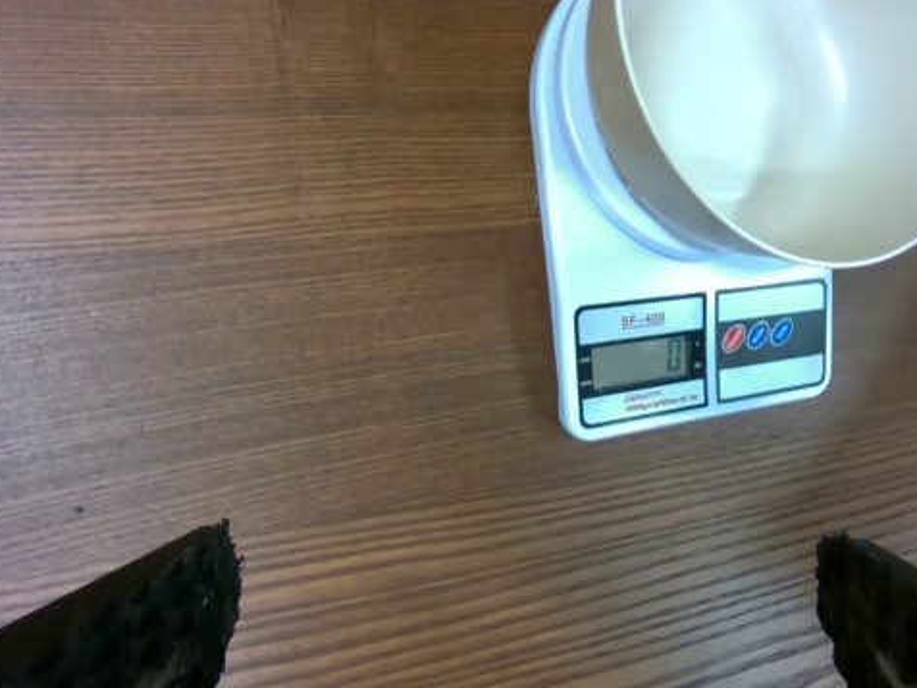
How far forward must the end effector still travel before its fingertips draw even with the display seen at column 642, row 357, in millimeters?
182 mm
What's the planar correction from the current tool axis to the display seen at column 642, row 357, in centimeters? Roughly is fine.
right: 5 cm, then down: 6 cm
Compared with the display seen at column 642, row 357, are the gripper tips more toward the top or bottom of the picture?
bottom
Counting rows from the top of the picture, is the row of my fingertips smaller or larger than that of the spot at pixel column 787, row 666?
smaller
